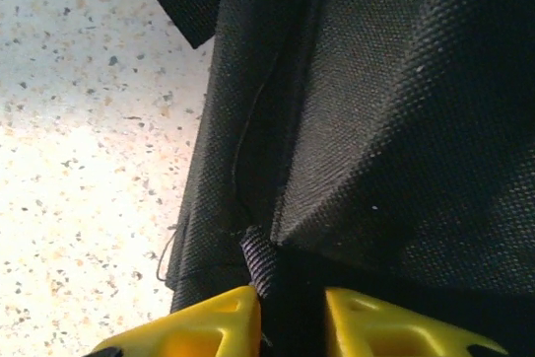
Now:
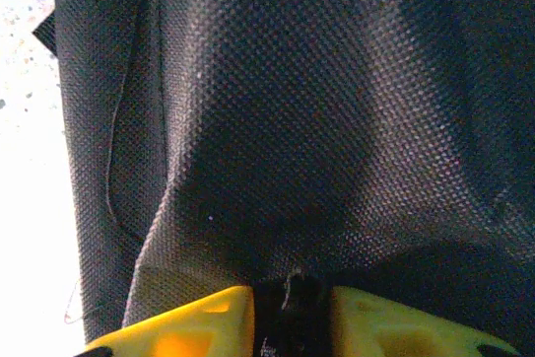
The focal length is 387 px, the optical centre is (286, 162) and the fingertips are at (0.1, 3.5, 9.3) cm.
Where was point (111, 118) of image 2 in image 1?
[257, 92]
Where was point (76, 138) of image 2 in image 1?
[219, 105]
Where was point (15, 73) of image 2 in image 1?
[132, 33]
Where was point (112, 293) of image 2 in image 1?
[214, 259]
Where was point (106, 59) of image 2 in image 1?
[264, 36]
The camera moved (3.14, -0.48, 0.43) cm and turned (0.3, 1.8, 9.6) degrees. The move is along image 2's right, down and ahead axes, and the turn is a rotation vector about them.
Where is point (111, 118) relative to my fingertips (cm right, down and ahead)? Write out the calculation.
In image 1: (257, 92)
Lens distortion: small
Without the rotation = (257, 92) rotated by (-0.3, -1.8, -9.6) degrees = (234, 101)
Parallax in x = 234 - 111 = 123 px
Pixels from centre = 234 - 286 = -52 px
Depth = (focal length * move right - pixels from centre * move ahead) / parallax = (387 * 3.14 - (-52) * 0.43) / 123 = (1215.18 - (-22.36)) / 123 = 1237.54 / 123 = 10.1 cm
Right of the camera = (x - centre x) * depth / focal length = (111 - 286) * 10.1 / 387 = -4.6 cm
Down from the camera = (y - centre y) * depth / focal length = (118 - 162) * 10.1 / 387 = -1.1 cm
From the fingertips = (right, down, depth) - fingertips = (-4.6, -1.1, 10.1) - (0.1, 3.5, 9.3) = (-4.7, -4.6, 0.8) cm
Would the fingertips close on that exact spot? no
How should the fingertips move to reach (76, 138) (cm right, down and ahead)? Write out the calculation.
In image 1: (219, 105)
Lens distortion: small
Without the rotation = (219, 105) rotated by (-0.3, -1.8, -9.6) degrees = (198, 120)
Parallax in x = 198 - 76 = 122 px
Pixels from centre = 198 - 286 = -88 px
Depth = (focal length * move right - pixels from centre * move ahead) / parallax = (387 * 3.14 - (-88) * 0.43) / 122 = (1215.18 - (-37.84)) / 122 = 1253.02 / 122 = 10.3 cm
Right of the camera = (x - centre x) * depth / focal length = (76 - 286) * 10.3 / 387 = -5.6 cm
Down from the camera = (y - centre y) * depth / focal length = (138 - 162) * 10.3 / 387 = -0.6 cm
From the fingertips = (right, down, depth) - fingertips = (-5.6, -0.6, 10.3) - (0.1, 3.5, 9.3) = (-5.7, -4.1, 1.0) cm
Would the fingertips close on that exact spot? no
